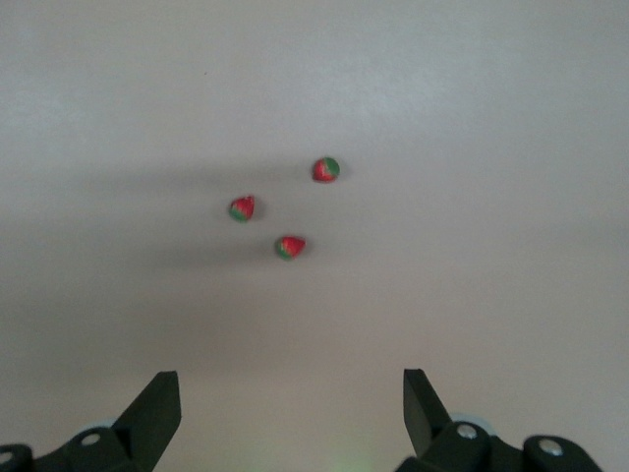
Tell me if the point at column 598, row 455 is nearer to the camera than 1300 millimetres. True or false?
true
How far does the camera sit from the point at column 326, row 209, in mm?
Close to 523 millimetres.
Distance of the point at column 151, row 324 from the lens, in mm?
The point at column 151, row 324 sits about 568 millimetres away.
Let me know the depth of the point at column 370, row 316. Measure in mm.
The camera is 563 millimetres from the point at column 370, row 316.
